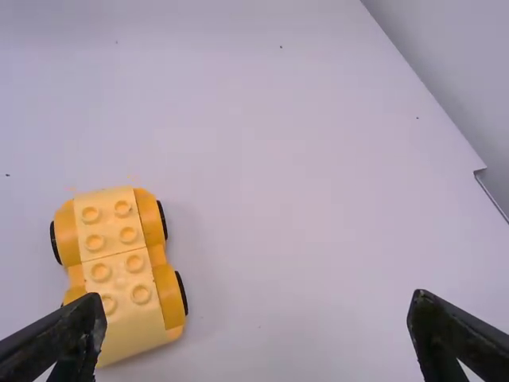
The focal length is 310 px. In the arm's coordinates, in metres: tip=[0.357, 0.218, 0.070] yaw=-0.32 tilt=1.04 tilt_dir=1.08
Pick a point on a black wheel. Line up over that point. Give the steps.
Black wheel: at (52, 226)
Spot straight below the gripper: (209, 347)
Offset right in the image ≈ -0.094 m
Offset up in the image ≈ 0.054 m
Image right, in the arm's axes = (cos(yaw), sin(yaw)) = (cos(-0.32), sin(-0.32)) = (0.949, -0.315)
Image up, in the arm's axes = (-sin(yaw), cos(yaw)) = (0.315, 0.949)
Move = offset right * image right + offset up * image up = -0.094 * (0.949, -0.315) + 0.054 * (0.315, 0.949) = (-0.072, 0.081) m
New position = tip + move = (0.357, 0.218) + (-0.072, 0.081) = (0.285, 0.299) m
Distance to move = sqrt((-0.072)^2 + 0.081^2) = 0.108 m
Lined up already (within 0.02 m)? 0.108 >= 0.02, so no
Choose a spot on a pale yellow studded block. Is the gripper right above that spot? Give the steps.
Pale yellow studded block: at (108, 224)
Spot straight below the gripper: (209, 347)
Offset right in the image ≈ -0.063 m
Offset up in the image ≈ 0.052 m
Image right, in the arm's axes = (cos(yaw), sin(yaw)) = (cos(-0.32), sin(-0.32)) = (0.949, -0.315)
Image up, in the arm's axes = (-sin(yaw), cos(yaw)) = (0.315, 0.949)
Move = offset right * image right + offset up * image up = -0.063 * (0.949, -0.315) + 0.052 * (0.315, 0.949) = (-0.043, 0.069) m
New position = tip + move = (0.357, 0.218) + (-0.043, 0.069) = (0.314, 0.287) m
Distance to move = sqrt((-0.043)^2 + 0.069^2) = 0.081 m
Lined up (within 0.02 m)? 0.081 >= 0.02, so no
